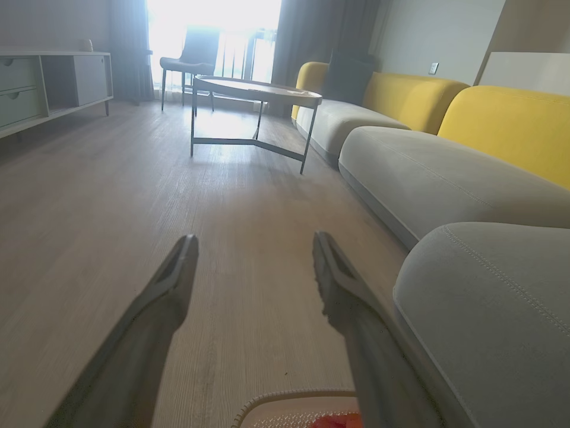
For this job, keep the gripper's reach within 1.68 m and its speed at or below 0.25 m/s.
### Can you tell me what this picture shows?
A two-fingered gripper is held low over a wood-look floor in a living room, with a grey and yellow sofa on the right, a low table ahead, a cabinet on the left and a bright window at the back.

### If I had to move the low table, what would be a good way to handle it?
Hold it by its frame and lift it level rather than dragging it, so the legs don't scratch the floor.

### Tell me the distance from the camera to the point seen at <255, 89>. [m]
1.58 metres

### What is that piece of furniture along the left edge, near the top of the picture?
It's a low, light-coloured cabinet with drawers and an open compartment.

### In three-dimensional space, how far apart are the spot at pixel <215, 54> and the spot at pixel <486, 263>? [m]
3.46 metres

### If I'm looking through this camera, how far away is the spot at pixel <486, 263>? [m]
0.56 metres

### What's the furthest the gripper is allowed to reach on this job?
The reach limit is 1.68 m.

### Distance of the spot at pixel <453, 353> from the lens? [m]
0.57 metres

